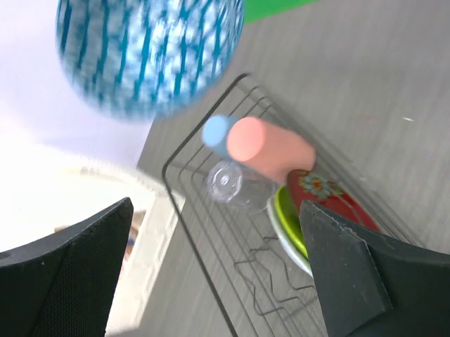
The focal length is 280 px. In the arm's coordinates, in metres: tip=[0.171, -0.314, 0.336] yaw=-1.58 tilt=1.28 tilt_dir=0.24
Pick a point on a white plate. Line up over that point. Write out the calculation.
White plate: at (288, 246)
Where the gripper would land: (365, 236)
Offset right in the picture: about -0.048 m
Offset up in the picture: about -0.015 m
Picture right, in the arm's axes = (cos(yaw), sin(yaw)) = (cos(-1.58), sin(-1.58)) = (-0.009, -1.000)
Picture up, in the arm's axes = (-sin(yaw), cos(yaw)) = (1.000, -0.009)
Move = offset right * picture right + offset up * picture up = -0.048 * (-0.009, -1.000) + (-0.015) * (1.000, -0.009) = (-0.015, 0.048) m
New position = tip + move = (0.171, -0.314) + (-0.015, 0.048) = (0.156, -0.266) m
Length of the move = sqrt((-0.015)^2 + 0.048^2) = 0.050 m
Lined up already (within 0.02 m)? 0.050 >= 0.02, so no
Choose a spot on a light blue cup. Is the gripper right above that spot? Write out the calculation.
Light blue cup: at (139, 59)
Where the gripper would land: (365, 236)
Offset right in the picture: about -0.054 m
Offset up in the picture: about 0.108 m
Picture right, in the arm's axes = (cos(yaw), sin(yaw)) = (cos(-1.58), sin(-1.58)) = (-0.009, -1.000)
Picture up, in the arm's axes = (-sin(yaw), cos(yaw)) = (1.000, -0.009)
Move = offset right * picture right + offset up * picture up = -0.054 * (-0.009, -1.000) + 0.108 * (1.000, -0.009) = (0.108, 0.053) m
New position = tip + move = (0.171, -0.314) + (0.108, 0.053) = (0.279, -0.261) m
Length of the move = sqrt(0.108^2 + 0.053^2) = 0.120 m
Lined up (within 0.02 m)? 0.120 >= 0.02, so no
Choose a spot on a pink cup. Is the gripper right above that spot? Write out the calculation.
Pink cup: at (266, 147)
Where the gripper would land: (365, 236)
Offset right in the picture: about -0.068 m
Offset up in the picture: about 0.105 m
Picture right, in the arm's axes = (cos(yaw), sin(yaw)) = (cos(-1.58), sin(-1.58)) = (-0.009, -1.000)
Picture up, in the arm's axes = (-sin(yaw), cos(yaw)) = (1.000, -0.009)
Move = offset right * picture right + offset up * picture up = -0.068 * (-0.009, -1.000) + 0.105 * (1.000, -0.009) = (0.106, 0.067) m
New position = tip + move = (0.171, -0.314) + (0.106, 0.067) = (0.277, -0.247) m
Length of the move = sqrt(0.106^2 + 0.067^2) = 0.125 m
Lined up (within 0.02 m)? 0.125 >= 0.02, so no
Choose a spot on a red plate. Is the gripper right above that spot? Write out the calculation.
Red plate: at (306, 185)
Where the gripper would land: (365, 236)
Offset right in the picture: about -0.047 m
Offset up in the picture: about 0.067 m
Picture right, in the arm's axes = (cos(yaw), sin(yaw)) = (cos(-1.58), sin(-1.58)) = (-0.009, -1.000)
Picture up, in the arm's axes = (-sin(yaw), cos(yaw)) = (1.000, -0.009)
Move = offset right * picture right + offset up * picture up = -0.047 * (-0.009, -1.000) + 0.067 * (1.000, -0.009) = (0.067, 0.046) m
New position = tip + move = (0.171, -0.314) + (0.067, 0.046) = (0.238, -0.268) m
Length of the move = sqrt(0.067^2 + 0.046^2) = 0.081 m
Lined up (within 0.02 m)? 0.081 >= 0.02, so no
